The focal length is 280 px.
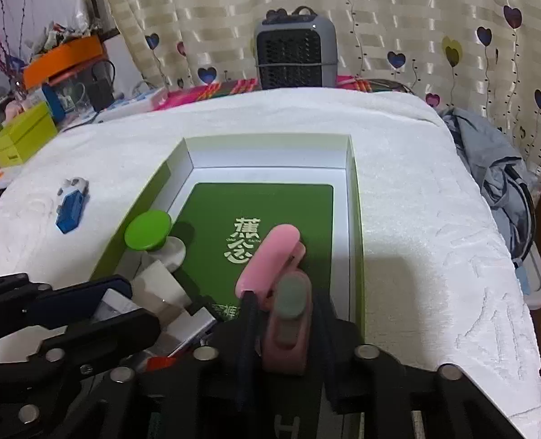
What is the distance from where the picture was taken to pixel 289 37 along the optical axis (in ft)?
1.010

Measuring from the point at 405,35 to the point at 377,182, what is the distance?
1.815 feet

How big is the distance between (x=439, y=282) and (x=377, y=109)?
9.06 inches

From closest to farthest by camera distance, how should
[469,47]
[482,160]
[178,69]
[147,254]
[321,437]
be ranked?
1. [321,437]
2. [147,254]
3. [482,160]
4. [469,47]
5. [178,69]

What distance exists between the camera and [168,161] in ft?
0.712

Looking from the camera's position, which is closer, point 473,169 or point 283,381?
point 283,381

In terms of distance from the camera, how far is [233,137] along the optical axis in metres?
0.229

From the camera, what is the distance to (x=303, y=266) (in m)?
0.166

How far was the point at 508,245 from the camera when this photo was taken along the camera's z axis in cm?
33.9

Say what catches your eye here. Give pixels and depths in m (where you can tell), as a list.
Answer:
- cluttered side table [27,126]
- pink clip [271,257]: 0.141 m

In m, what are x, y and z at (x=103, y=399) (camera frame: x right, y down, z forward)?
(-0.045, 0.046, 0.052)

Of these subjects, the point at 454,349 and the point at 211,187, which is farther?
the point at 211,187

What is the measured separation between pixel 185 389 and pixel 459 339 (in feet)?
0.449

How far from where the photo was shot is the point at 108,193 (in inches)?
10.44

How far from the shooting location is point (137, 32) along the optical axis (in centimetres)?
55.4

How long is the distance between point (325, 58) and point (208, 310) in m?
0.325

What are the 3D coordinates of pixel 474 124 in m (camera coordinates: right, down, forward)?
(0.389, -0.189, 0.406)

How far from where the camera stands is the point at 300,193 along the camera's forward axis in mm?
214
